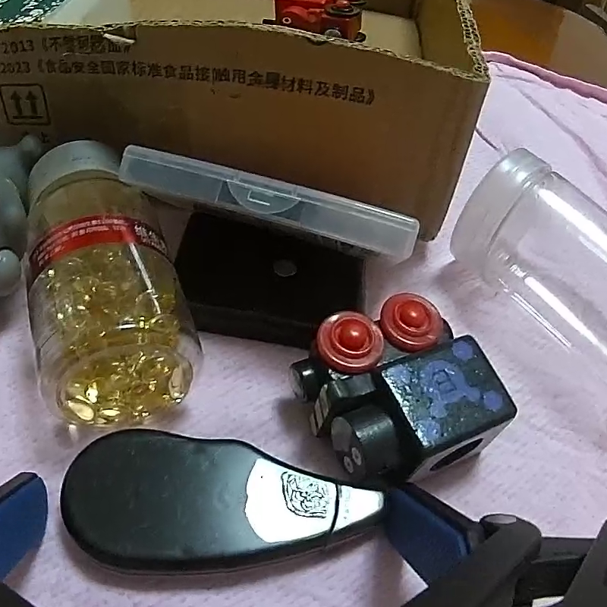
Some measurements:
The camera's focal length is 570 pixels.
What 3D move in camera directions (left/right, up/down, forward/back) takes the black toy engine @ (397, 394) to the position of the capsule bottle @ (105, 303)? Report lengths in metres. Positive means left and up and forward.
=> (0.08, 0.02, 0.00)
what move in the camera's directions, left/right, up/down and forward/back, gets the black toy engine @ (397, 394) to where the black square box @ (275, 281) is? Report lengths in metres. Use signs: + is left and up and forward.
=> (0.03, 0.04, 0.04)
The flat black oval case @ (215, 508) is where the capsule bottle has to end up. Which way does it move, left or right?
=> right
